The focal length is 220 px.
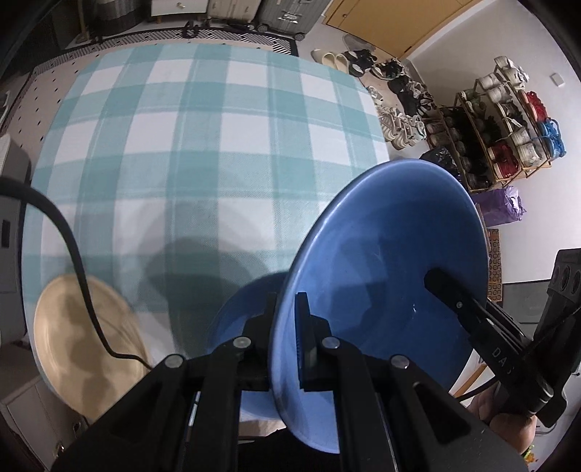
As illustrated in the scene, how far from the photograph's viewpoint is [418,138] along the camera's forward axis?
42.18 inches

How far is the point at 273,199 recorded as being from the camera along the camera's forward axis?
1.033 ft

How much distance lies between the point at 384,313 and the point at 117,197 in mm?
342

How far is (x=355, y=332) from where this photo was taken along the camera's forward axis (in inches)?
6.68

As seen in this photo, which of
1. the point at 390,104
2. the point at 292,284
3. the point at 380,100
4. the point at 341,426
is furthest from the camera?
the point at 390,104

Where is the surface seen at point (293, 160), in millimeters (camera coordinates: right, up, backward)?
(8, 127, -336)

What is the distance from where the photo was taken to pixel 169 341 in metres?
0.237

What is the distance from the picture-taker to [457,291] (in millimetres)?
129

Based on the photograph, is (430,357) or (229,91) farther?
(229,91)

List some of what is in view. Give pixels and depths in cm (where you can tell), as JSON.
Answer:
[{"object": "shoe rack", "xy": [501, 120]}, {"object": "teal-and-white checked cloth", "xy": [203, 138], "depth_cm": 28.8}, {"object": "blue bowl", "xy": [385, 254], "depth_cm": 16.9}, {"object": "cream plate", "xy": [73, 341]}, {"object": "black cable", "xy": [73, 254]}]

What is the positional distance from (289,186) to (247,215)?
3.17 inches

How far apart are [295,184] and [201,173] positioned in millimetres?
139

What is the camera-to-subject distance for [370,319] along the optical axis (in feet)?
0.567

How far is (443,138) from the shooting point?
3.936 feet

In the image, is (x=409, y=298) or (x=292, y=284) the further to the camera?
(x=409, y=298)

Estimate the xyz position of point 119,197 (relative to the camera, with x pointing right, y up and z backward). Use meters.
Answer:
(-0.229, 0.059, -0.234)

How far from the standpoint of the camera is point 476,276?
12.6 cm

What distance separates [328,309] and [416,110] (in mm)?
1725
